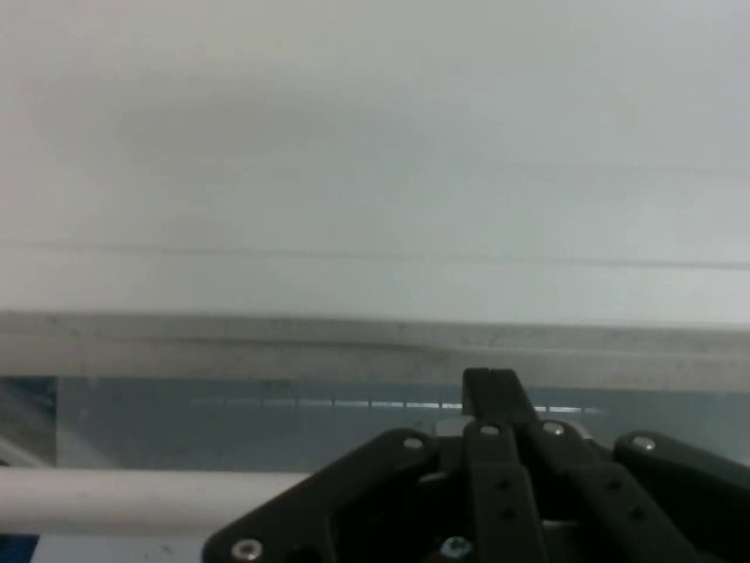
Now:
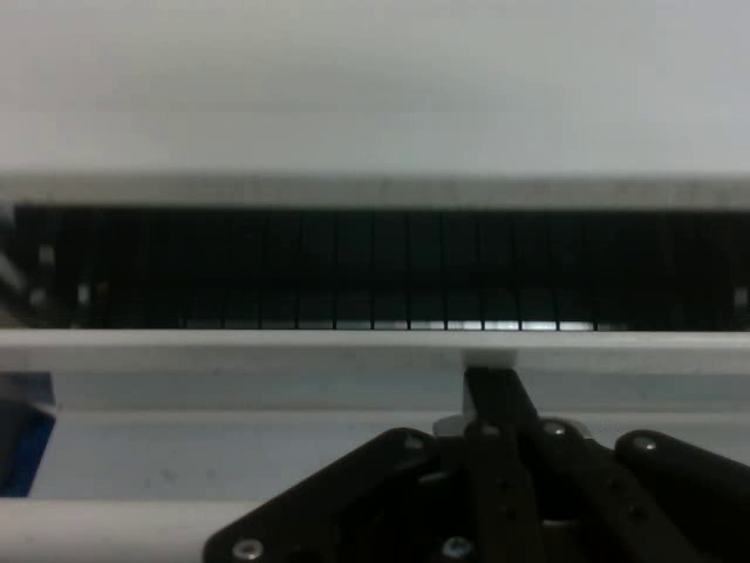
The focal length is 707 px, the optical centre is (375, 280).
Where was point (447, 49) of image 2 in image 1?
[460, 205]
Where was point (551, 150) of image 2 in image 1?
[550, 300]
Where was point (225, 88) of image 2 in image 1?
[268, 237]
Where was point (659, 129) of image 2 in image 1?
[643, 283]
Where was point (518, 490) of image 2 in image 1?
on the gripper
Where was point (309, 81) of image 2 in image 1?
[341, 232]
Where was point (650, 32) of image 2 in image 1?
[636, 193]
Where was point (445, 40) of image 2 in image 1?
[459, 196]
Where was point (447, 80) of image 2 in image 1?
[460, 233]
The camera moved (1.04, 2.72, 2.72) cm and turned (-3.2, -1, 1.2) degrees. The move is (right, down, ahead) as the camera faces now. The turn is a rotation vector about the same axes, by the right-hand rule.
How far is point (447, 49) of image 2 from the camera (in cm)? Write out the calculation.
Same point in image 1: (460, 205)
Lens distortion: small
Corrected for the turn = (460, 205) rotated by (3.2, 1, -1.2) degrees = (471, 163)
Parallax in y = 163 - 49 = 114 px
Pixels from centre = 163 - 280 = -117 px
Depth = (focal length × move down - pixels from centre × move ahead) / parallax = (707 × 2.72 - (-117) × 2.72) / 114 = (1923.04 - (-318.24)) / 114 = 2241.28 / 114 = 19.7 cm
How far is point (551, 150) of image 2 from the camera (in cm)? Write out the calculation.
Same point in image 1: (550, 300)
Lens distortion: small
Corrected for the turn = (550, 300) rotated by (3.2, 1, -1.2) degrees = (563, 257)
Parallax in y = 257 - 150 = 107 px
Pixels from centre = 257 - 280 = -23 px
Depth = (focal length × move down - pixels from centre × move ahead) / parallax = (707 × 2.72 - (-23) × 2.72) / 107 = (1923.04 - (-62.56)) / 107 = 1985.6 / 107 = 18.6 cm
